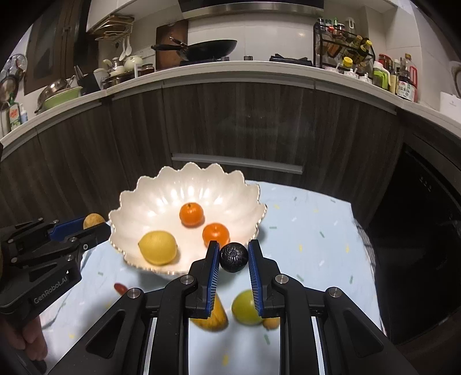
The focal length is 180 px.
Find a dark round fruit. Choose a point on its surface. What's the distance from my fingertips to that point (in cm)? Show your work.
Where the fingertips would meet: at (234, 248), depth ~ 12.9 cm
Dark round fruit: at (234, 257), depth ~ 11.2 cm
Forward = object depth - fingertip depth = 11.2 - 12.9 = -1.7 cm
Right of the fingertips ~ 0.0 cm
Down from the fingertips ~ 0.2 cm
Total distance = sqrt(forward**2 + right**2 + down**2) = sqrt((-1.7)**2 + 0.0**2 + 0.2**2) = 1.7 cm
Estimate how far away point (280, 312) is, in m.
0.06
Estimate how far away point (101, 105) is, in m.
0.63
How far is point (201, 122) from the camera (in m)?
0.65
